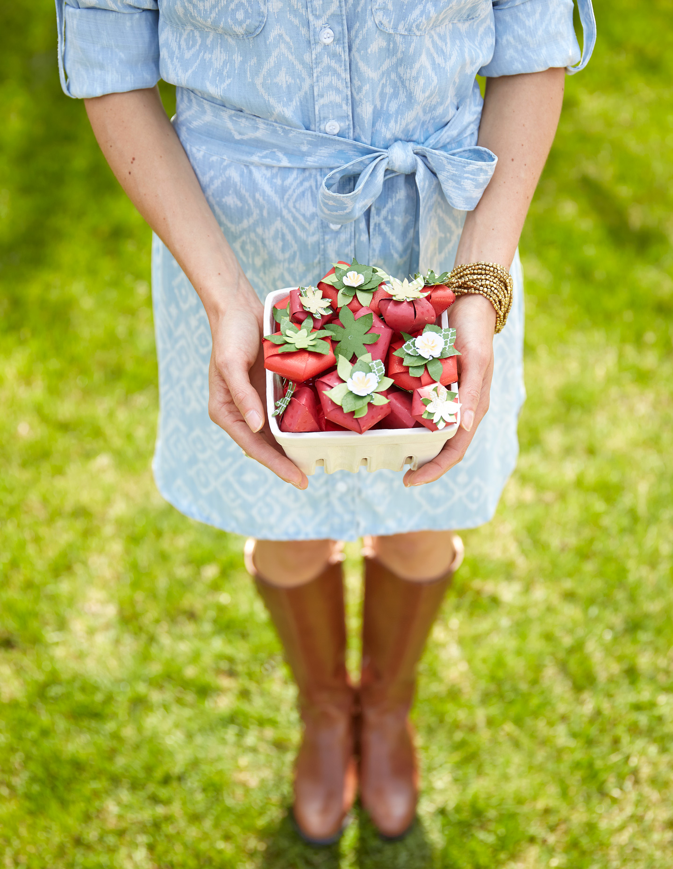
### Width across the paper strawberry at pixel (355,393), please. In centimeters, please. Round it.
6

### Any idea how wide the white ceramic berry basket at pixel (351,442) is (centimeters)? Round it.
14

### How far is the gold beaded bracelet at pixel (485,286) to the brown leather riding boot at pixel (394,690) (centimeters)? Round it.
59

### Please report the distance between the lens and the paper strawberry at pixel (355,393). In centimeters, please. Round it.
91

